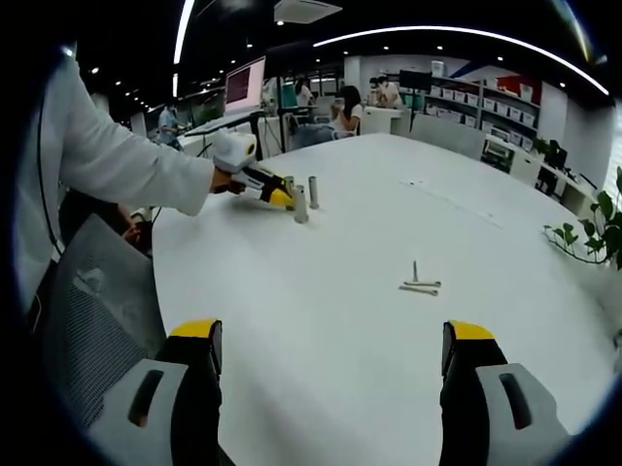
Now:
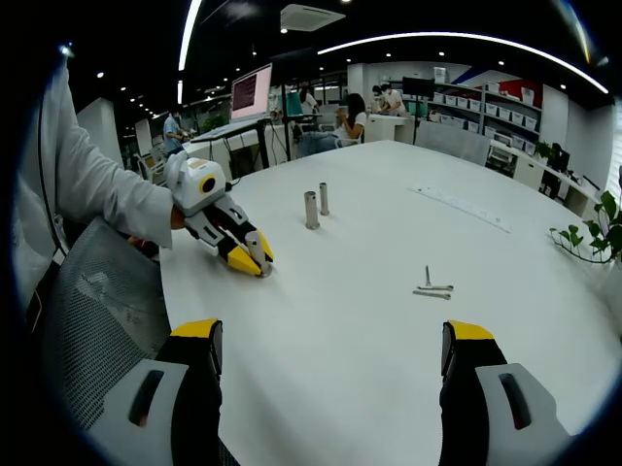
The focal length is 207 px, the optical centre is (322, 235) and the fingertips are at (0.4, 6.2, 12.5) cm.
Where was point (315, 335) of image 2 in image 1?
[304, 330]
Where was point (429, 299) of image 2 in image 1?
[415, 294]
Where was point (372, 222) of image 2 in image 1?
[362, 216]
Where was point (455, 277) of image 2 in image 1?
[444, 273]
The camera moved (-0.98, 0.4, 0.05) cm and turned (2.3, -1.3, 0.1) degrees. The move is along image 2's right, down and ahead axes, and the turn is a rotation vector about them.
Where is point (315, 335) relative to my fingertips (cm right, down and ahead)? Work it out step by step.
In image 1: (304, 330)
Lens distortion: small
Corrected for the turn = (304, 330) rotated by (-2.3, 1.3, -0.1) degrees = (309, 340)
Parallax in x = 309 − 315 = -6 px, too small to triangulate
Depth ≈ 19.8 cm
Right of the camera ≈ -0.8 cm
Down from the camera ≈ 10.5 cm
From the fingertips = (right, down, depth) − fingertips = (-0.8, 10.5, 19.8) − (0.4, 6.2, 12.5) = (-1.2, 4.3, 7.3) cm
Between the fingers? no
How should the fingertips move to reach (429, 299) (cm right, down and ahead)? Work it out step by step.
In image 1: (415, 294)
Lens distortion: too large to triangulate
Depth ≈ 22.2 cm
Right of the camera ≈ 13.1 cm
Down from the camera ≈ 7.8 cm
From the fingertips = (right, down, depth) − fingertips = (13.1, 7.8, 22.2) − (0.4, 6.2, 12.5) = (12.7, 1.6, 9.7) cm
Between the fingers? no
